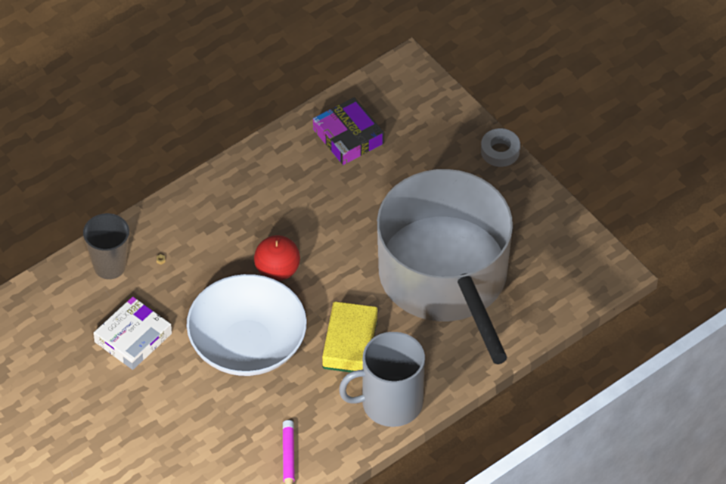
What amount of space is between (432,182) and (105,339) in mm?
545

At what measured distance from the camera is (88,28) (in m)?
5.884

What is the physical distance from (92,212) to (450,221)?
98.4 cm

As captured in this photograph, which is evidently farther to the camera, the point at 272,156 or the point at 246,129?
the point at 246,129

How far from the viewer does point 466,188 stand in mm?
4806

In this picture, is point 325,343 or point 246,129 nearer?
point 325,343

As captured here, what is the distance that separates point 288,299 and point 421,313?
199 millimetres

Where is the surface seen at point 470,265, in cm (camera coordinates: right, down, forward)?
(16.2, 3.5, 481.8)

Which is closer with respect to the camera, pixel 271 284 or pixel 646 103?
pixel 271 284

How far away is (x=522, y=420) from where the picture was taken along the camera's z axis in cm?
538.6

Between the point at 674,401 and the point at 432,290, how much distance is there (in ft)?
1.329

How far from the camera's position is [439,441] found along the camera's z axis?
5.360 m

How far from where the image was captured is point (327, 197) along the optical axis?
4897 millimetres

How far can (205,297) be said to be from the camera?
186.65 inches

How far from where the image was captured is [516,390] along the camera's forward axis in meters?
5.420

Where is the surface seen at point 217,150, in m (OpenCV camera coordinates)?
(-0.260, -0.164, 5.720)

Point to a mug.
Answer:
[390,380]

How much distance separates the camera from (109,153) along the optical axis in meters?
5.714
